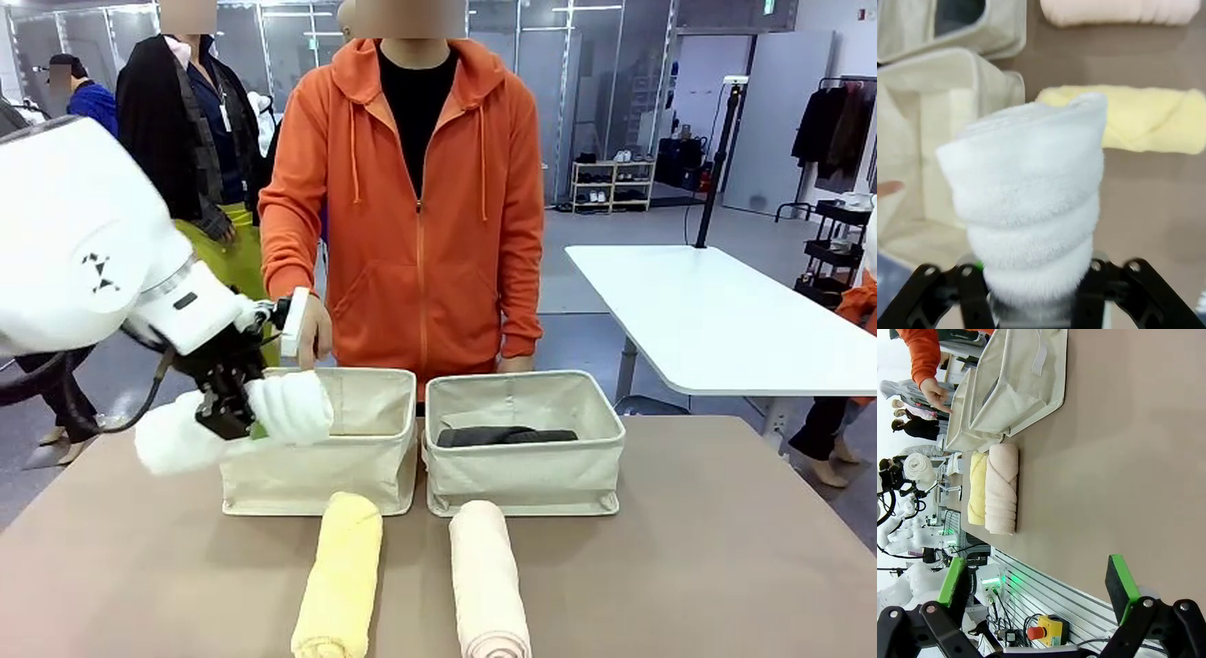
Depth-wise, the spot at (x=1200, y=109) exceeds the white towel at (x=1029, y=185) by 15 centimeters.
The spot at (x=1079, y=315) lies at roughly 8 centimeters from the camera.
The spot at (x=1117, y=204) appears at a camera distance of 35 centimeters.
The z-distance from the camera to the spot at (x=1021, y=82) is 36 centimeters.
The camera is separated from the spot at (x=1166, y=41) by 30 centimeters.
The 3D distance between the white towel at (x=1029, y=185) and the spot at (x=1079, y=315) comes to 5 centimeters.
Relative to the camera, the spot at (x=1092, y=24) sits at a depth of 33 centimeters.
